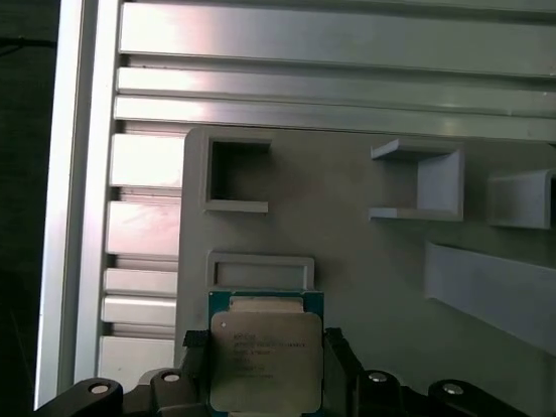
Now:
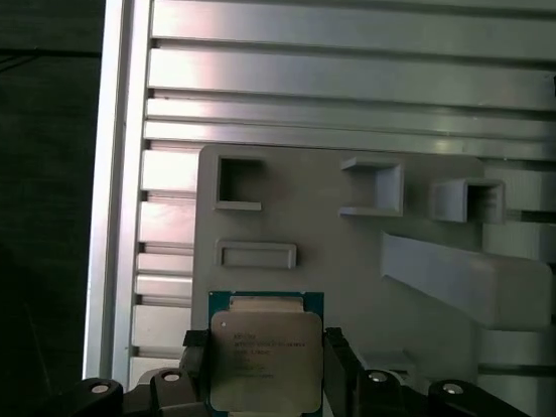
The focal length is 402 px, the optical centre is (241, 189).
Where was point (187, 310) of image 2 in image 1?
[169, 342]
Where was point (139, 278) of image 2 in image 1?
[107, 301]
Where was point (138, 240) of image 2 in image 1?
[106, 251]
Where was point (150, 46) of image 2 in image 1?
[122, 0]
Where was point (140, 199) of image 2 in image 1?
[109, 198]
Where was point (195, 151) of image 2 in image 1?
[181, 135]
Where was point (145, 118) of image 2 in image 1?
[116, 93]
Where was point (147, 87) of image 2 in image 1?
[119, 52]
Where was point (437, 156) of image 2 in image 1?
[500, 141]
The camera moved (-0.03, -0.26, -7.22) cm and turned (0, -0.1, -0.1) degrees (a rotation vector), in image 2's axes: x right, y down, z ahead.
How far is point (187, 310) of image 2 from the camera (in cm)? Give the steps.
Match in image 1: (169, 342)
Lens distortion: small
Without the rotation = (169, 342) rotated by (0, 0.1, 0.1) degrees = (169, 342)
Parallax in y = 342 − 310 = 32 px
Pixels from centre = 342 − 189 = 153 px
Depth = (focal length × move down − pixels from centre × move ahead) ÷ parallax = (402 × (-0.26) − 153 × (-7.22)) ÷ 32 = (-104.52 − (-1104.66)) ÷ 32 = 1000.14 ÷ 32 = 31.3 cm
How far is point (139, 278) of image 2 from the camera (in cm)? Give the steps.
Match in image 1: (107, 301)
Lens distortion: small
Without the rotation = (107, 301) rotated by (0, 0.1, 0.1) degrees = (108, 301)
Parallax in x = 108 − 139 = -31 px
Pixels from centre = 108 − 241 = -133 px
Depth = (focal length × move right − pixels from centre × move ahead) ÷ parallax = (402 × (-0.03) − (-133) × (-7.22)) ÷ (-31) = (-12.06 − 960.26) ÷ (-31) = -972.32 ÷ (-31) = 31.4 cm
